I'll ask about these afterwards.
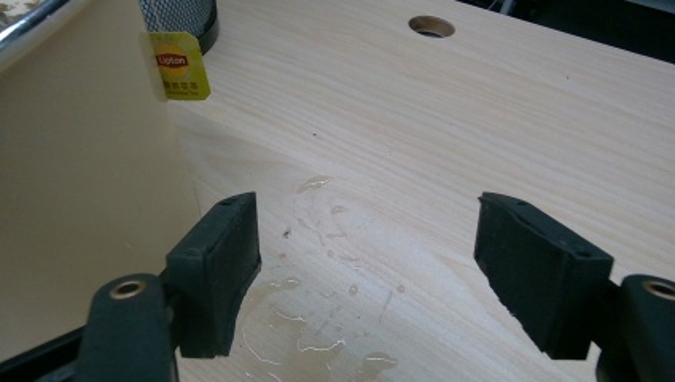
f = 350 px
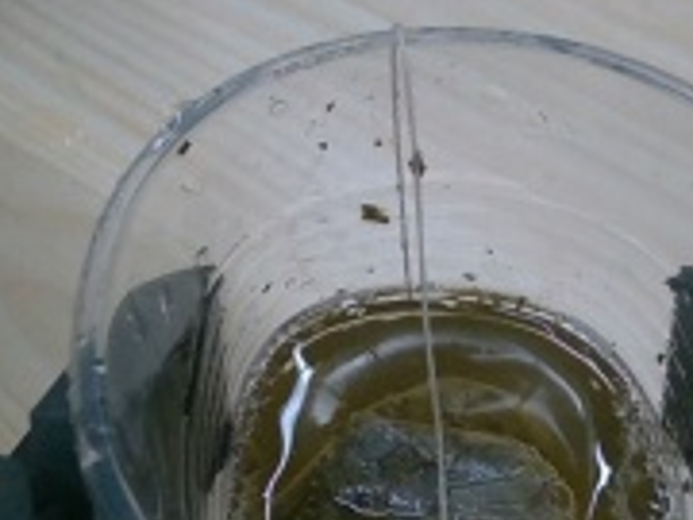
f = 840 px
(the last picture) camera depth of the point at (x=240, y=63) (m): 0.230
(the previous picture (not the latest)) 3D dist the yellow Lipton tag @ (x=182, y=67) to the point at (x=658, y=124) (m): 0.357
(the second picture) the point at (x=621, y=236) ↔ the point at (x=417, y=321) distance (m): 0.040
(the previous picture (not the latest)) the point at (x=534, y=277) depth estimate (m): 0.077
